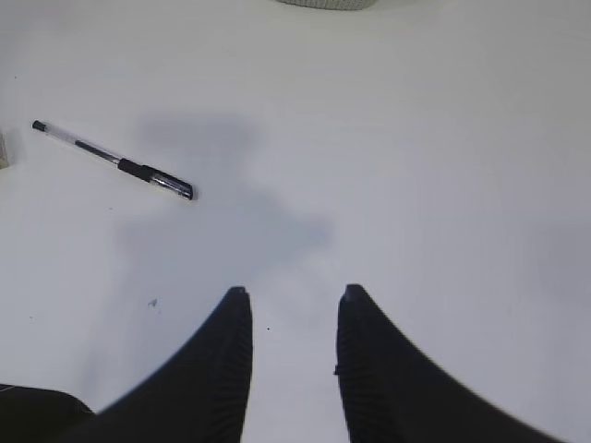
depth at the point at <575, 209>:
41 centimeters.
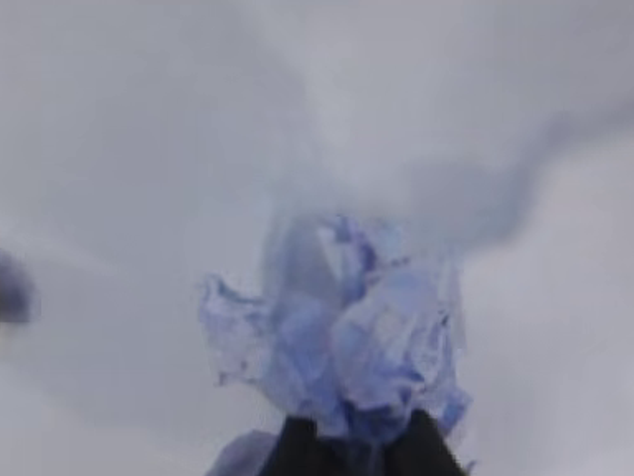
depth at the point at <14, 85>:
13 centimeters.
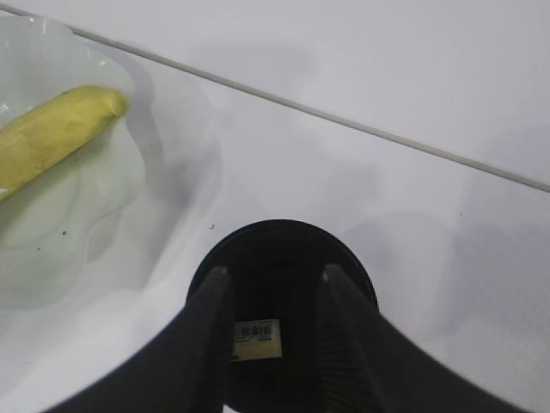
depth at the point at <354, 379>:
7 centimeters.
